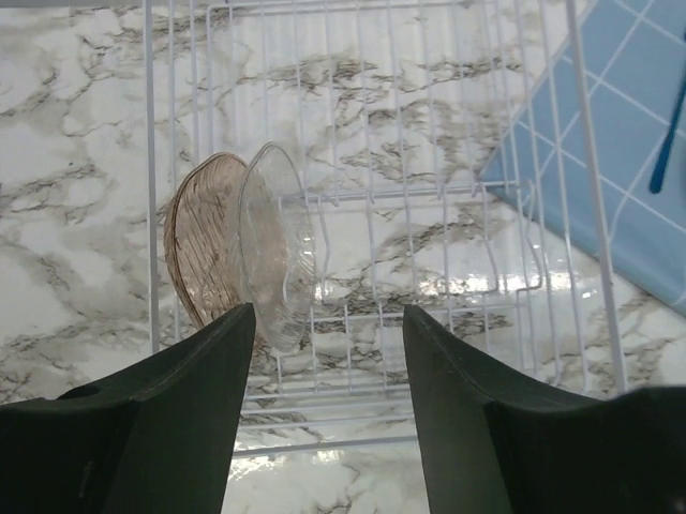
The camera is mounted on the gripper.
> remaining TCP advance to the blue fork @ 662,160 (cm)?
25.3 cm
> How far forward until the jaws are level with the dish rack @ 389,99 (cm)?
30.1 cm
> Compared with the jaws, is the blue fork @ 662,160 on the left or the right?
Right
> How much do the fingers need to go left or right to get in line with the dish rack @ 389,99 (cm)?
Right 4.9 cm
